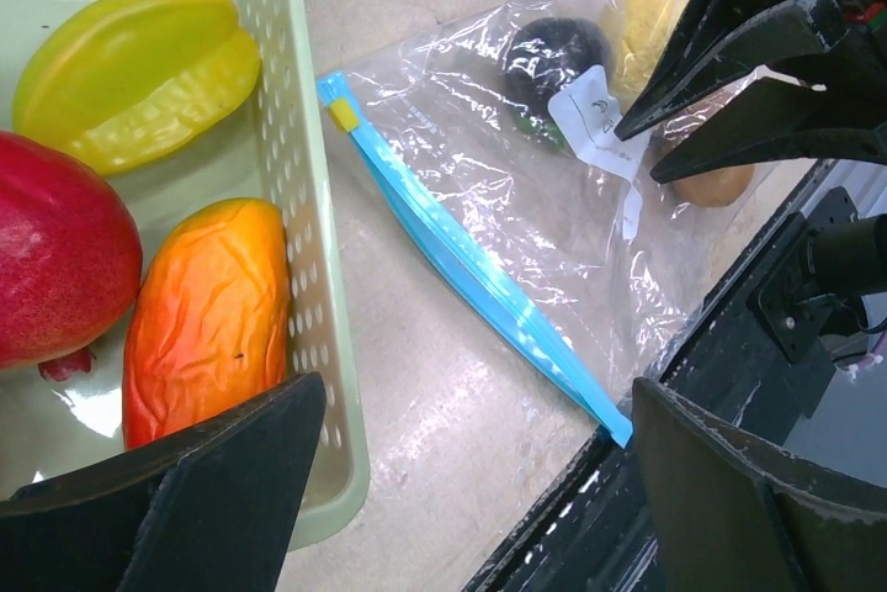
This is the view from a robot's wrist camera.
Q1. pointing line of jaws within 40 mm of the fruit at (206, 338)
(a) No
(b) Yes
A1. (a) No

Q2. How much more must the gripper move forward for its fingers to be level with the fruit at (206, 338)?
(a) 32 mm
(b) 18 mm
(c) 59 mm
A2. (a) 32 mm

